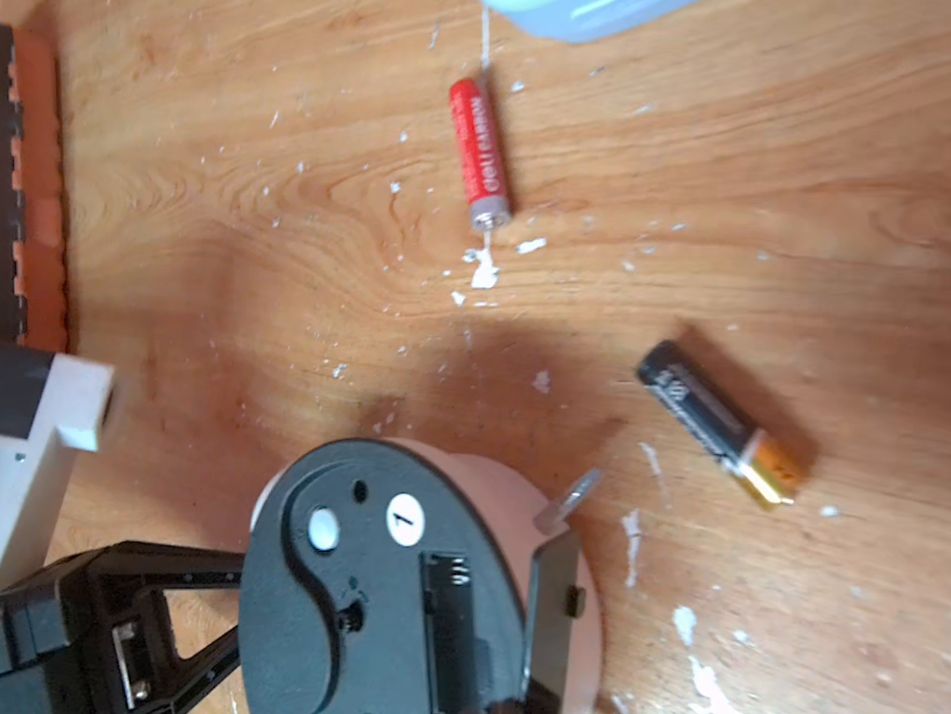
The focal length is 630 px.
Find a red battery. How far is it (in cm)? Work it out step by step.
Location: (475, 128)
Edges: (466, 78), (493, 227)
Size in pixels = sqrt((493 - 466)**2 + (227 - 78)**2) = 151 px
True size ~ 4.9 cm
Distance = focal length * true size / size in pixels = 630 * 4.9 / 151 = 20.4 cm
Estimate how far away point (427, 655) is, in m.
0.168
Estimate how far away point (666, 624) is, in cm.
18.1
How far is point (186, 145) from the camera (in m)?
0.348
